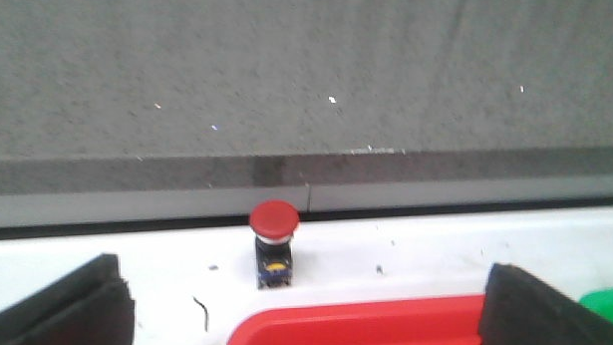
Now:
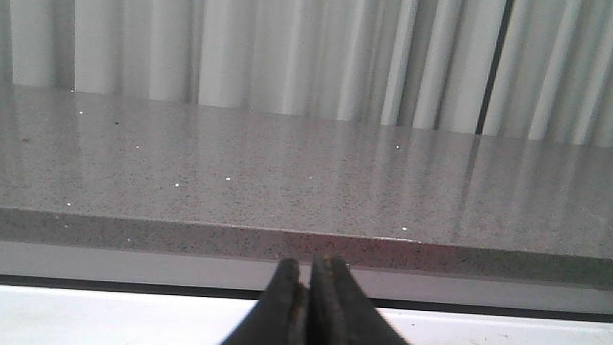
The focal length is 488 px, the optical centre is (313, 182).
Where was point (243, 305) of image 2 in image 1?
[181, 245]
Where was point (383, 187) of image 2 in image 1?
[353, 47]
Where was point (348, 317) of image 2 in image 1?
on the gripper
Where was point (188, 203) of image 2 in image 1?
[77, 122]
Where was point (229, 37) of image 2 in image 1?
out of view
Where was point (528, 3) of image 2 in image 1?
out of view
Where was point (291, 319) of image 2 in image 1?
on the gripper
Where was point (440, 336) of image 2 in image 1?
[428, 258]
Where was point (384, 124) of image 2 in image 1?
out of view
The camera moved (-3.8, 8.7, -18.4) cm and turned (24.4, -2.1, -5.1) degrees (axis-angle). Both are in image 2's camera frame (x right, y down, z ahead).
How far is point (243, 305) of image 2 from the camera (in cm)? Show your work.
Same point in image 1: (181, 245)
Lens distortion: small
Without the rotation = (181, 245) rotated by (-24.4, 2.1, 5.1) degrees = (165, 467)
Shift in y = 467 - 305 = 162 px
Pixels from centre = 467 - 182 = 285 px
Depth = (focal length * move down - pixels from centre * move ahead) / shift = (488 * 8.7 - 285 * (-18.4)) / 162 = (4245.6 - (-5244)) / 162 = 9489.6 / 162 = 58.6 cm
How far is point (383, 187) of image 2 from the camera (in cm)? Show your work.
Same point in image 1: (353, 47)
Lens distortion: small
Without the rotation = (353, 47) rotated by (-24.4, 2.1, 5.1) degrees = (373, 263)
Shift in y = 263 - 187 = 76 px
Pixels from centre = 263 - 182 = 81 px
Depth = (focal length * move down - pixels from centre * move ahead) / shift = (488 * 8.7 - 81 * (-18.4)) / 76 = (4245.6 - (-1490.4)) / 76 = 5736 / 76 = 75.5 cm
